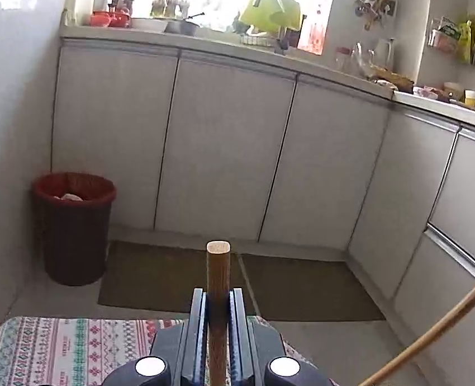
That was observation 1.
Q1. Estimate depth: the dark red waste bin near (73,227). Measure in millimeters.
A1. roughly 889 mm

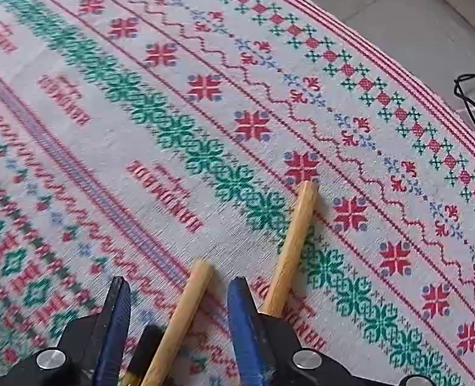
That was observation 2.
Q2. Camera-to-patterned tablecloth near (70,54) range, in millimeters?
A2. roughly 171 mm

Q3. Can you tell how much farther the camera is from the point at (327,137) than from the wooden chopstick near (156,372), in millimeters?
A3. roughly 35 mm

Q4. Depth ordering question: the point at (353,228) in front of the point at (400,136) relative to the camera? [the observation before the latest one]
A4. nope

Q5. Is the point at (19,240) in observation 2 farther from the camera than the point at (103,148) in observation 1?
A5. nope

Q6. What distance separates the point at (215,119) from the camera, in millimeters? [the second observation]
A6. roughly 164 mm

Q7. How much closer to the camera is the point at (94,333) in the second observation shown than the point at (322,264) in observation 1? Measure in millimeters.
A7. 1324 mm

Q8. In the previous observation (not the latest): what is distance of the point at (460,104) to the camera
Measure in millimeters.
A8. roughly 1232 mm

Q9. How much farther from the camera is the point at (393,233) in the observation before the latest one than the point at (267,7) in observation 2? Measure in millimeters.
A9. 934 mm

